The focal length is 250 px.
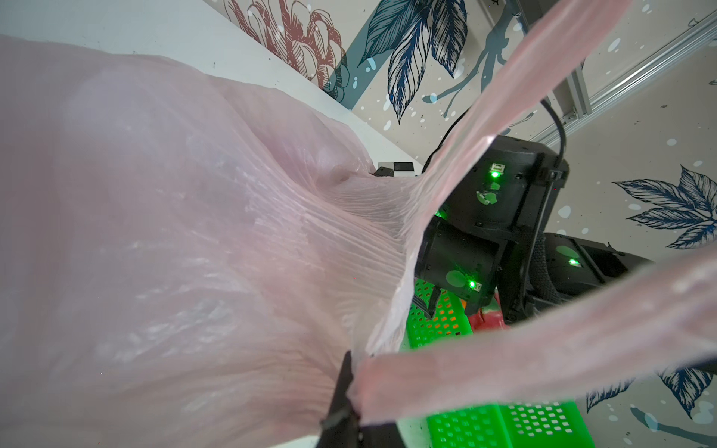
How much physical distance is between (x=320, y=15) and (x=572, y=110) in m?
0.763

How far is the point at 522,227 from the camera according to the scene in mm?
174

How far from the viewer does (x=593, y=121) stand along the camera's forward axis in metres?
0.742

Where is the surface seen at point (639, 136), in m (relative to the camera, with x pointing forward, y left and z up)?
(0.661, -0.745, 0.202)

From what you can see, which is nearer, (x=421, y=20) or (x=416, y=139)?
(x=421, y=20)

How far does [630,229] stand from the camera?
2.059ft

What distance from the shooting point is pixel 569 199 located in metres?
0.737

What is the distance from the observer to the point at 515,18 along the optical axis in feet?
1.809

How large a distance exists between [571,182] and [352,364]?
92.9cm

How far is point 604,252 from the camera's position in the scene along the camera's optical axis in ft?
0.652

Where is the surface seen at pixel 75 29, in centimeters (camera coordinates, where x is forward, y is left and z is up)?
(24.1, 27.0, 17.0)

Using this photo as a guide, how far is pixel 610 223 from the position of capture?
2.164 ft

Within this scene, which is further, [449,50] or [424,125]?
[424,125]

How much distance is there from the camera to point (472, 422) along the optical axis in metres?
0.251

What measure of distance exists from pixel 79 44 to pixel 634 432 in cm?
109.5

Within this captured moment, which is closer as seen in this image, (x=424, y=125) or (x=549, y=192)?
(x=549, y=192)

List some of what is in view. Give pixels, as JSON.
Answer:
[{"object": "handle strip", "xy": [543, 360]}]

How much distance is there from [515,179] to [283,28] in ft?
1.681
